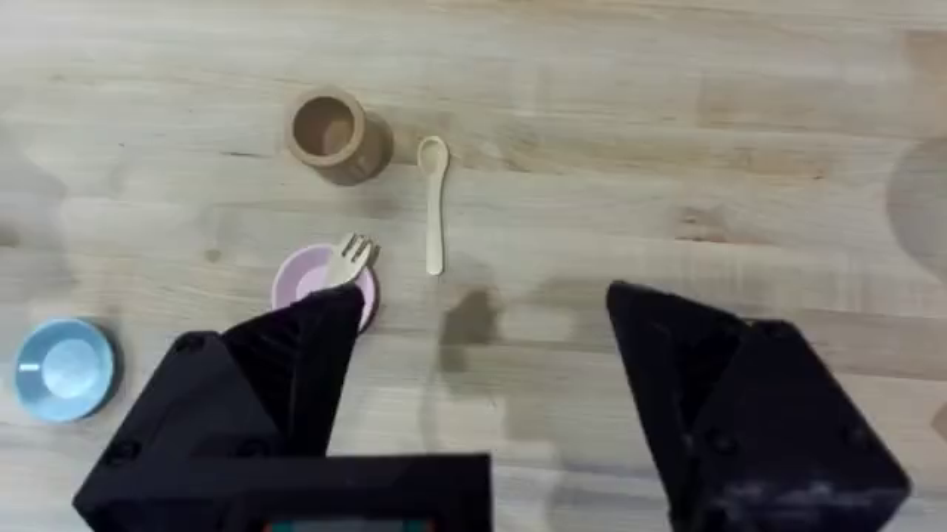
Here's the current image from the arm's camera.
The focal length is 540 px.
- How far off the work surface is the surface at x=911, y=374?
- 0.0 centimeters.
